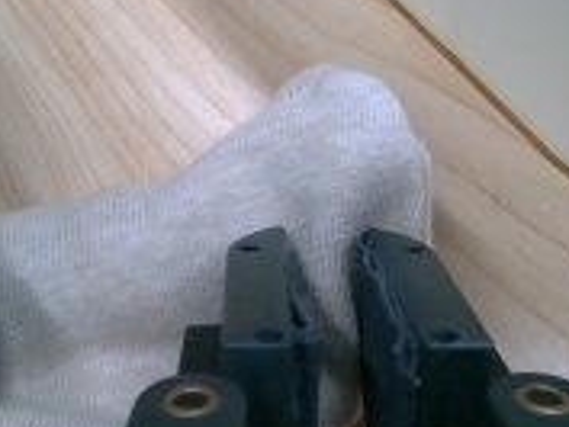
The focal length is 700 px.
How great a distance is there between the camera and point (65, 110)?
0.510 ft

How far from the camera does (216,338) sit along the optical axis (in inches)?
3.26

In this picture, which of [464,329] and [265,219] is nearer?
[464,329]

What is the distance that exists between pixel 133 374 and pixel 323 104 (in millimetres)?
47

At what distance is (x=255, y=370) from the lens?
0.230 ft

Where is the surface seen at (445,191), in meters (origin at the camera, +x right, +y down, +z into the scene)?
(0.032, -0.004, 0.142)

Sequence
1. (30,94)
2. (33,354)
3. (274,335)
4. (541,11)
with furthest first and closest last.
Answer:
(30,94)
(541,11)
(33,354)
(274,335)

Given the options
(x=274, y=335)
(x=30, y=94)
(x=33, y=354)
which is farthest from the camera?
(x=30, y=94)

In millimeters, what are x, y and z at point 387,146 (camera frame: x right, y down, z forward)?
(14, -9, 99)

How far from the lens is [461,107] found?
0.154 metres

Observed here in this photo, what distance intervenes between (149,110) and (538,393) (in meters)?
0.111

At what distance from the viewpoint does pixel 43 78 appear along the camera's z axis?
161 millimetres

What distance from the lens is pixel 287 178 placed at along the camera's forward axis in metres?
0.099

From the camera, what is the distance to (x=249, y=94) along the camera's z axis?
0.157 m

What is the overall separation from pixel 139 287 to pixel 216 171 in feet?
0.065

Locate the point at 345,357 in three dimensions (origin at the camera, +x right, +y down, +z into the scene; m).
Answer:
(0.008, 0.020, 0.095)

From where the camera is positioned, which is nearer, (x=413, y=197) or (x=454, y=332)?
(x=454, y=332)

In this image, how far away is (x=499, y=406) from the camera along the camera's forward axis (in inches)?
2.56

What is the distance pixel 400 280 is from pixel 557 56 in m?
0.066

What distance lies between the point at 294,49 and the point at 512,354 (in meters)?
0.084

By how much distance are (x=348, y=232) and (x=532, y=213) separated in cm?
5.7

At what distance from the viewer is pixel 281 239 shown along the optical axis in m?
0.094

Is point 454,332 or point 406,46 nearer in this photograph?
point 454,332
